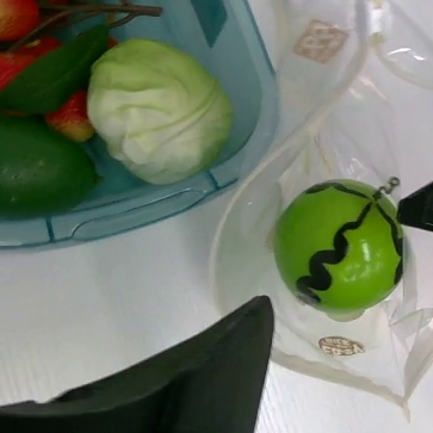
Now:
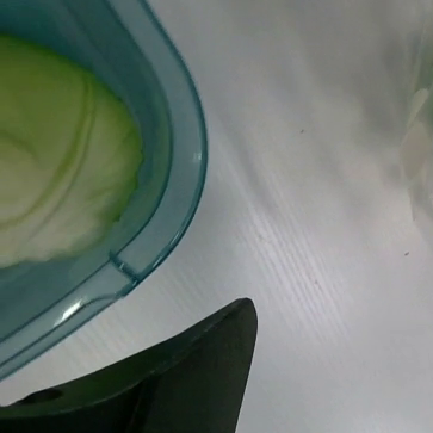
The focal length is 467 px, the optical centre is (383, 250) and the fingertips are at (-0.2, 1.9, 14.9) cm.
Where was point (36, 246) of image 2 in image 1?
[166, 149]
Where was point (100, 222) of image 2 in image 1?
[203, 155]
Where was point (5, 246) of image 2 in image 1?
[150, 143]
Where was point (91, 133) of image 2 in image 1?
[215, 100]
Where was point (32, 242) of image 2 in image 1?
[166, 145]
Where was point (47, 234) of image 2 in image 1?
[175, 143]
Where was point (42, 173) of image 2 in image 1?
[188, 105]
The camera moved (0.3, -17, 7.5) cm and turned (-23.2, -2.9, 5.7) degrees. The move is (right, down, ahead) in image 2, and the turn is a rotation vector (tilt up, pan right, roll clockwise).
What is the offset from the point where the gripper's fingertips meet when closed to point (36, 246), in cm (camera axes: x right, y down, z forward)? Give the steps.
Same point in image 1: (166, 149)
Lens distortion: small
Without the rotation = (166, 149) rotated by (23.2, 2.9, -5.7) degrees = (137, -48)
Disparity in y = -48 - 246 = -294 px
Pixels from centre = -48 - 250 = -298 px
Depth = (focal length · move down - pixels from centre · move ahead) / disparity = (467 · (-17) - (-298) · 7.5) / (-294) = (-7939 - (-2235)) / (-294) = -5704 / (-294) = 19.4 cm
Right of the camera ≈ -14.6 cm
Down from the camera ≈ -0.2 cm
Offset = (right, down, depth) - fingertips = (-14.6, -0.2, 19.4) - (-0.2, 1.9, 14.9) = (-14.4, -2.1, 4.5) cm
Between the fingers? no
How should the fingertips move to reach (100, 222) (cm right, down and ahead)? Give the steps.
Same point in image 1: (203, 155)
Lens distortion: small
Without the rotation = (203, 155) rotated by (23.2, 2.9, -5.7) degrees = (180, -46)
Disparity in y = -46 - 222 = -268 px
Pixels from centre = -46 - 250 = -296 px
Depth = (focal length · move down - pixels from centre · move ahead) / disparity = (467 · (-17) - (-296) · 7.5) / (-268) = (-7939 - (-2220)) / (-268) = -5719 / (-268) = 21.3 cm
Right of the camera ≈ -13.1 cm
Down from the camera ≈ -1.3 cm
Offset = (right, down, depth) - fingertips = (-13.1, -1.3, 21.3) - (-0.2, 1.9, 14.9) = (-12.9, -3.2, 6.4) cm
Between the fingers? no
